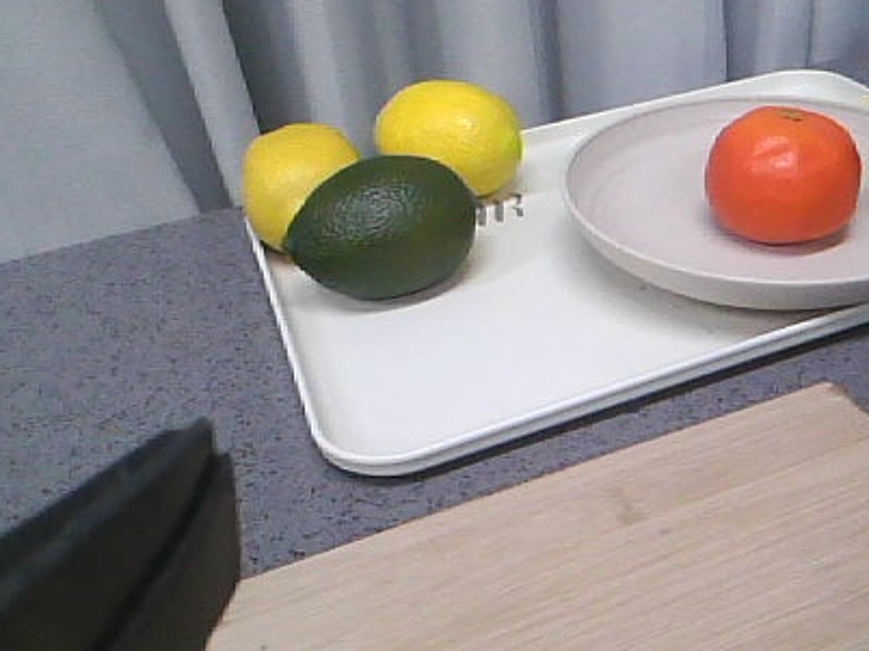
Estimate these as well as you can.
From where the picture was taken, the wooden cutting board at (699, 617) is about 0.304 m away.
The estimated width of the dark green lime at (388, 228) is 0.081 m.
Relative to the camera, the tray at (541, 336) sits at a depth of 0.459 m.
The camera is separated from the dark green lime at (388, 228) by 0.460 m.
